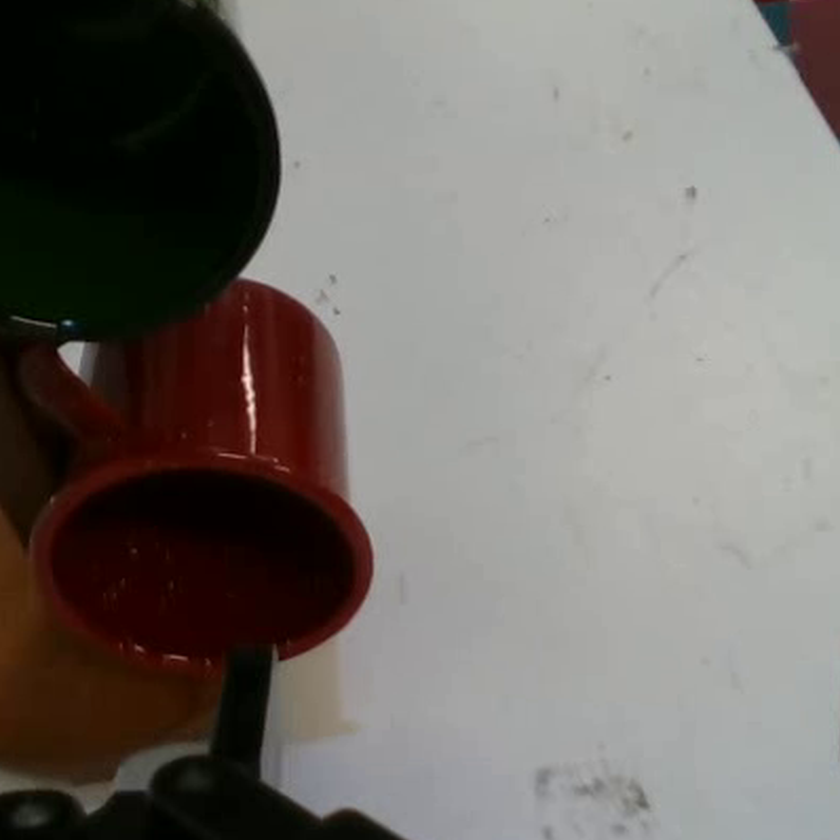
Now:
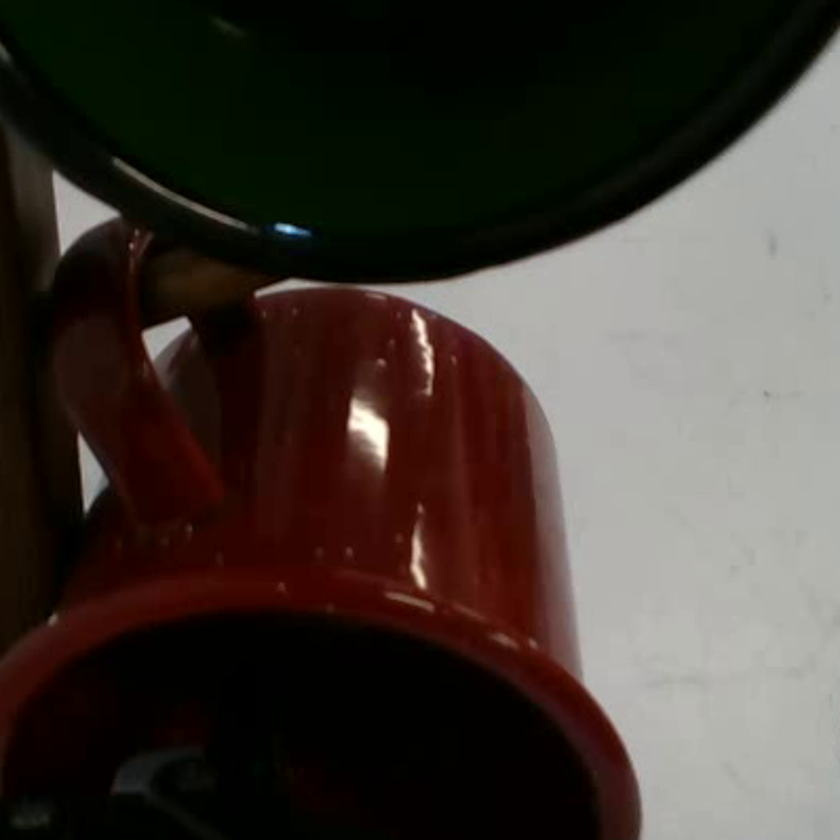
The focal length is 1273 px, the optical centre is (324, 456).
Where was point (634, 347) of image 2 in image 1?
[452, 205]
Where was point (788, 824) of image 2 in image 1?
[548, 514]
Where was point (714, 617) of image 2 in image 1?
[505, 394]
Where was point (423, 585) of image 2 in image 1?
[222, 444]
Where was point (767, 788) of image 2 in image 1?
[536, 496]
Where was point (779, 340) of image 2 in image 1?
[558, 174]
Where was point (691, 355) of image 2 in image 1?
[493, 202]
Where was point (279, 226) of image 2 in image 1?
[83, 324]
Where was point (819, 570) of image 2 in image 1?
[577, 345]
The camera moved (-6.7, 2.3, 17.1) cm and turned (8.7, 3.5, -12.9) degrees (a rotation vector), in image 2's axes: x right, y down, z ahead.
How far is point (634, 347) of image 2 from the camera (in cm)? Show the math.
In image 1: (452, 205)
Lens distortion: small
Without the rotation = (452, 205) rotated by (-8.7, -3.5, 12.9) degrees = (403, 426)
Disparity in x = 403 − 634 = -231 px
Pixels from centre = 403 − 324 = 79 px
Depth = (focal length × move right − pixels from centre × move ahead) ÷ disparity = (1273 × (-6.7) − 79 × 17.1) ÷ (-231) = (-8529.1 − 1350.9) ÷ (-231) = -9880 ÷ (-231) = 42.8 cm
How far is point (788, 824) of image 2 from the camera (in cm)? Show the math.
In image 1: (548, 514)
Lens distortion: small
Without the rotation = (548, 514) rotated by (-8.7, -3.5, 12.9) degrees = (432, 749)
Disparity in x = 432 − 788 = -356 px
Pixels from centre = 432 − 324 = 108 px
Depth = (focal length × move right − pixels from centre × move ahead) ÷ disparity = (1273 × (-6.7) − 108 × 17.1) ÷ (-356) = (-8529.1 − 1846.8) ÷ (-356) = -10375.9 ÷ (-356) = 29.1 cm
